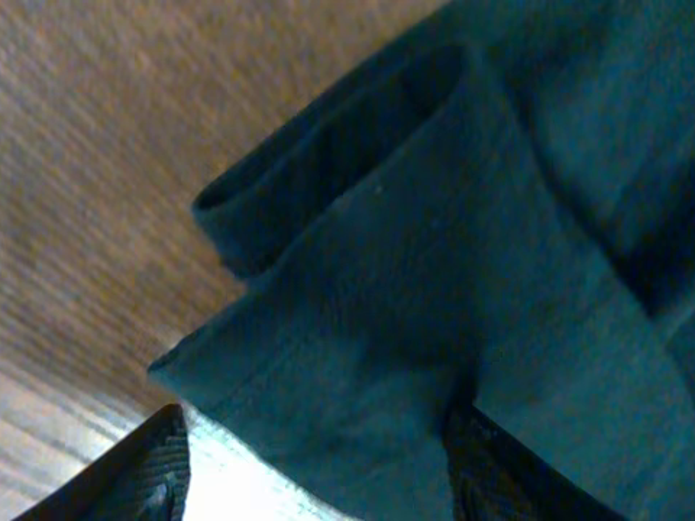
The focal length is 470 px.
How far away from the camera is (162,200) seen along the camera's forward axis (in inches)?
3.36

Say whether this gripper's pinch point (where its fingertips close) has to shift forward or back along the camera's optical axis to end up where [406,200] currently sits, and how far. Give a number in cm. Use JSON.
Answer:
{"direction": "back", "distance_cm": 1.8}

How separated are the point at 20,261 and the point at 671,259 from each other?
13.7cm

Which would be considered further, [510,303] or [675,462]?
[675,462]

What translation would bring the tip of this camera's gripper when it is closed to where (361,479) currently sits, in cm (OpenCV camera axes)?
(0.9, 1.2, 0.3)

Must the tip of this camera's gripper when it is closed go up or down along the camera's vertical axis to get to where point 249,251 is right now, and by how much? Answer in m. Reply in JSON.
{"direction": "up", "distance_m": 0.036}

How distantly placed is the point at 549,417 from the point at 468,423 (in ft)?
0.076

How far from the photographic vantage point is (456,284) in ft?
0.276

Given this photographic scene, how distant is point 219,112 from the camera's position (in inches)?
3.34

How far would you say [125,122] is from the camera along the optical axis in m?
0.080

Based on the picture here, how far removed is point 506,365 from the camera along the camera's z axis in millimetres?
92

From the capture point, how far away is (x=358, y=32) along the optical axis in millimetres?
89

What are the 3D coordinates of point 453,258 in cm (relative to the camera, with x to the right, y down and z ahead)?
(1.8, 0.0, 8.2)

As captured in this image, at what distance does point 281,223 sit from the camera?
80 mm

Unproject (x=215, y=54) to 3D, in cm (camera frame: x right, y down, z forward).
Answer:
(-2.4, -3.7, 8.2)

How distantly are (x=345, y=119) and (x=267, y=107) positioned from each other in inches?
0.62

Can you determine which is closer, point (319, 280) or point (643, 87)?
point (319, 280)

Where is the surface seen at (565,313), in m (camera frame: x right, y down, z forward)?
(0.041, 0.010, 0.090)

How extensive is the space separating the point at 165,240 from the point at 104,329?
0.021 meters

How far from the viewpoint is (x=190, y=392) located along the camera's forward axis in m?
0.082

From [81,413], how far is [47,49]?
6.7 cm

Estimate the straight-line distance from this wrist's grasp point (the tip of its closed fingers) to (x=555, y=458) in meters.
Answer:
0.052

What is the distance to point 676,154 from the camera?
11.3cm

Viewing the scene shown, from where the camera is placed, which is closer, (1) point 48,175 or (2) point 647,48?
(1) point 48,175
